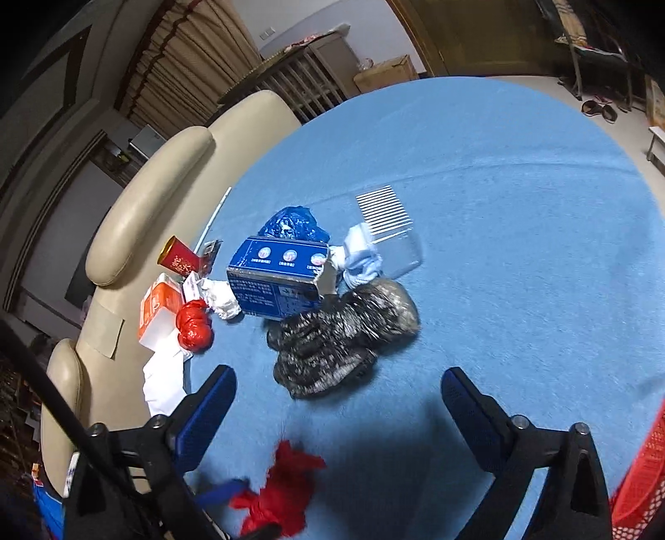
How far does the camera sit from point (259, 477) (centimetres)? Answer in JSON. -> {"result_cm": 19.0}
Please compare point (416, 94) and point (187, 219) and say which is nearer to the camera. Answer in JSON. -> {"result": "point (416, 94)"}
From the camera, how far is point (492, 243) (centimetres)? Answer in JSON. -> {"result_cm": 18.2}
Calculate the distance from point (391, 327) to point (187, 219). Use centimetres. Answer in JSON. -> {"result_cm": 63.1}
